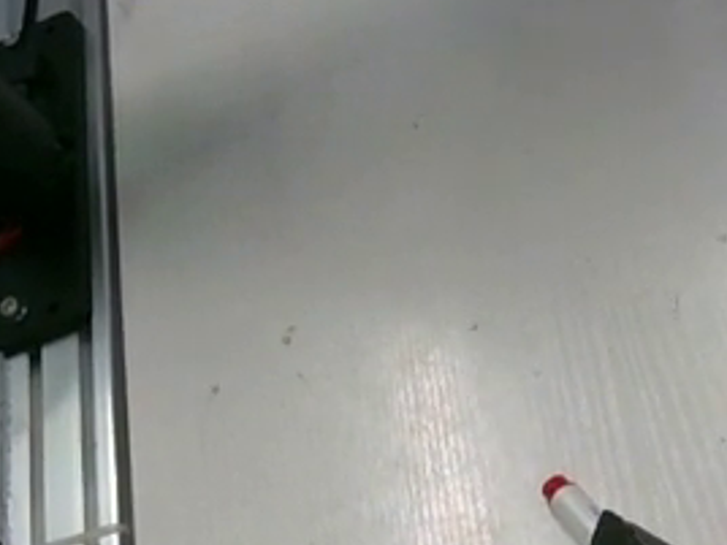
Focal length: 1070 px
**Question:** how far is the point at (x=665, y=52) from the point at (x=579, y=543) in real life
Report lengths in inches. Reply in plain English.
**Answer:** About 8.2 inches apart.

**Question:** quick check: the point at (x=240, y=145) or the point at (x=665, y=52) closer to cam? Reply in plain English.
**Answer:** That's the point at (x=665, y=52).

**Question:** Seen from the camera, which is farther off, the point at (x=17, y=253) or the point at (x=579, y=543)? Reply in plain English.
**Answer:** The more distant is the point at (x=17, y=253).

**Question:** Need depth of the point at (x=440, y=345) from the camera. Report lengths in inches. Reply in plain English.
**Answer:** 17.0 inches, roughly.

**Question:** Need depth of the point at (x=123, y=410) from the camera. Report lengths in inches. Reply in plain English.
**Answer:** Somewhere near 19.1 inches.

